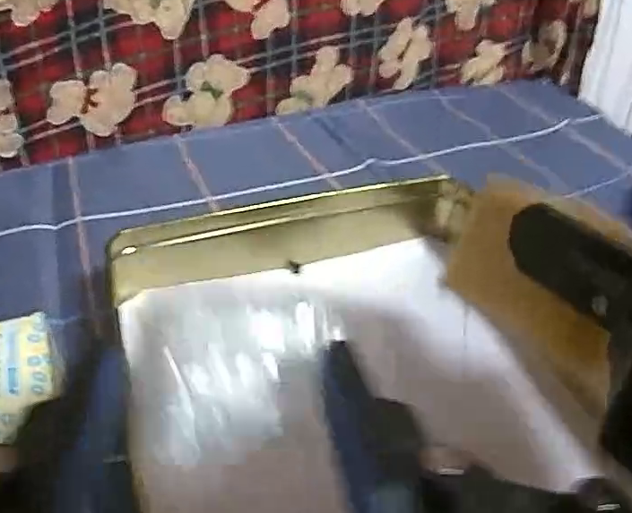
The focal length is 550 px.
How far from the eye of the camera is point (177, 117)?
0.449 metres

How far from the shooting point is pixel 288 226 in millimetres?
290

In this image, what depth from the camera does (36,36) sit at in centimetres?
34.0

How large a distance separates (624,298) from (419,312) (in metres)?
0.188

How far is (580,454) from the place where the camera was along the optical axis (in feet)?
0.712

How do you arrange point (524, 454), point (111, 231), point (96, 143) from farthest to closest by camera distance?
point (96, 143)
point (111, 231)
point (524, 454)

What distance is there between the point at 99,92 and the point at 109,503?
327mm

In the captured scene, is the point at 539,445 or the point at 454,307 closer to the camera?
the point at 539,445

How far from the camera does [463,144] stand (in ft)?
1.517

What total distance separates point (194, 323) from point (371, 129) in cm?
27.4

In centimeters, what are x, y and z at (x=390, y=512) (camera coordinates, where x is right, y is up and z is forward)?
(1.2, -3.6, 7.2)

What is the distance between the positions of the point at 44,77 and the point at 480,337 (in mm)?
355

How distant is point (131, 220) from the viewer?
345 millimetres

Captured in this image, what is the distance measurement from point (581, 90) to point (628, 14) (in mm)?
144

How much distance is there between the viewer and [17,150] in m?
0.395

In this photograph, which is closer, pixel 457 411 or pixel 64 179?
pixel 457 411

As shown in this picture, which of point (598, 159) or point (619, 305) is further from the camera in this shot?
point (598, 159)

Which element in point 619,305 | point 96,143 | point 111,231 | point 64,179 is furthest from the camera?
point 96,143

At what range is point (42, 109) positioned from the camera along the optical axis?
384 millimetres

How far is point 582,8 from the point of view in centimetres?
54.3

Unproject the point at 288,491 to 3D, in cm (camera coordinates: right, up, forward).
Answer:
(-0.8, -9.3, 20.4)

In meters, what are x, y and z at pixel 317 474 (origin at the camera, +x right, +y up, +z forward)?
(0.003, -0.089, 0.212)

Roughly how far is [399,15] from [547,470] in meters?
0.415
